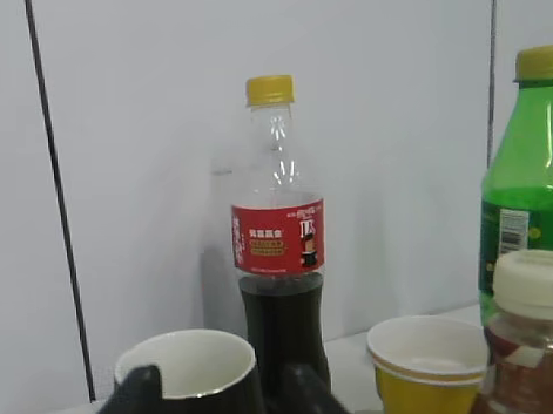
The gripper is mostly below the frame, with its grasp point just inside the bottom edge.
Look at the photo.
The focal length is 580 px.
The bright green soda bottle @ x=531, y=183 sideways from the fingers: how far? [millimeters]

Right: 179 millimetres.

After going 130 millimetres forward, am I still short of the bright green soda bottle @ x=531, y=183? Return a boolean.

True

